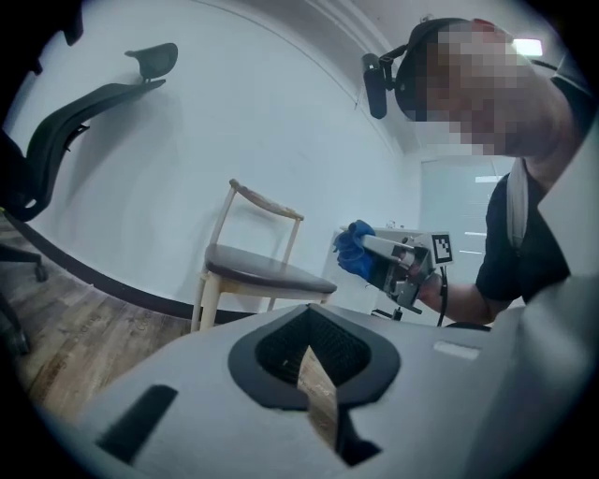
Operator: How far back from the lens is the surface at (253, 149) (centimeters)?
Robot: 66 cm
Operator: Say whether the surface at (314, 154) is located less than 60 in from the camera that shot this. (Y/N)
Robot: Y
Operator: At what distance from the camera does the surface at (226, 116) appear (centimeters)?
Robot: 55 cm
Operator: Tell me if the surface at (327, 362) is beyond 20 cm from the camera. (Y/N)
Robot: N
